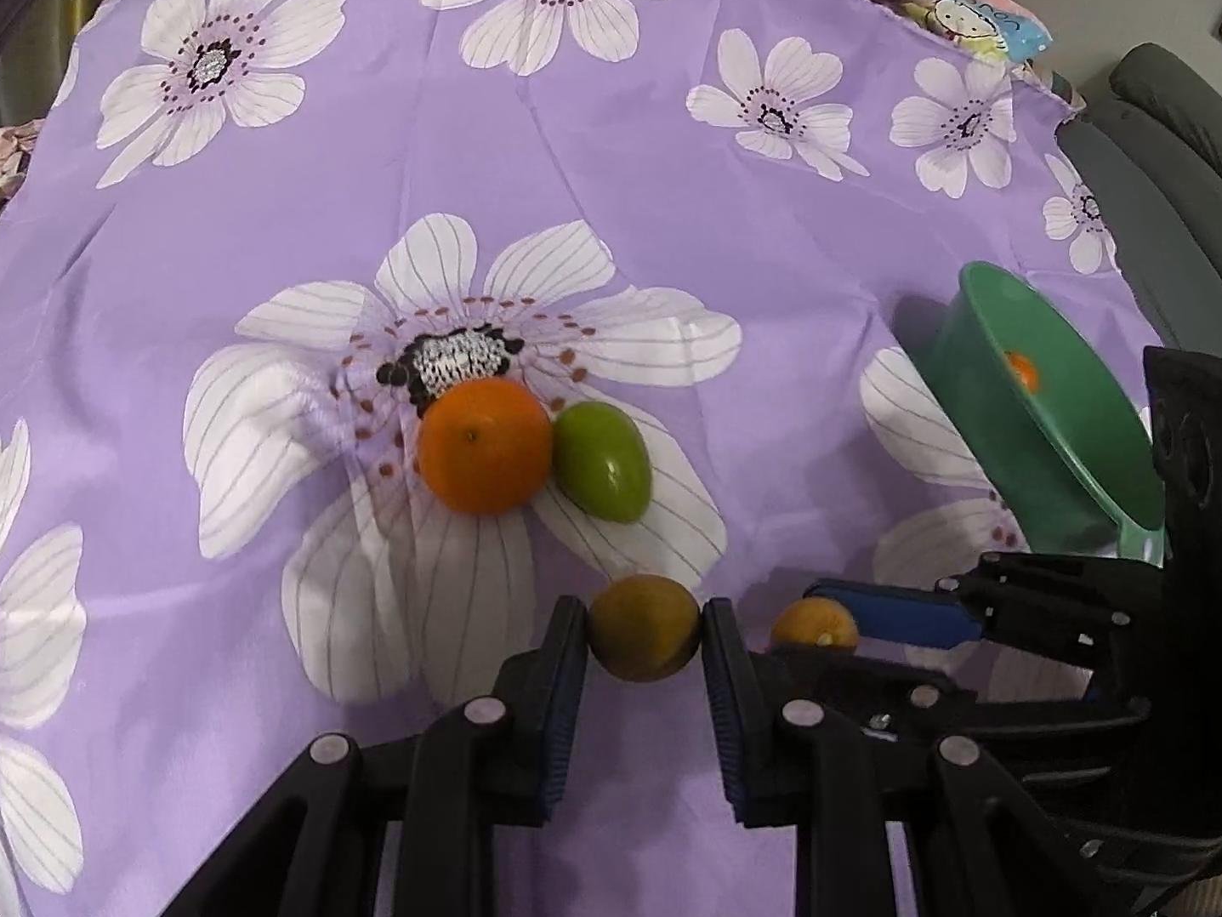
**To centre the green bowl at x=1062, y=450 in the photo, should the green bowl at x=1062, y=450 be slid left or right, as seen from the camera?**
left

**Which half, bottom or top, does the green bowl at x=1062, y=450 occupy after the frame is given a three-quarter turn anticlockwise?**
bottom

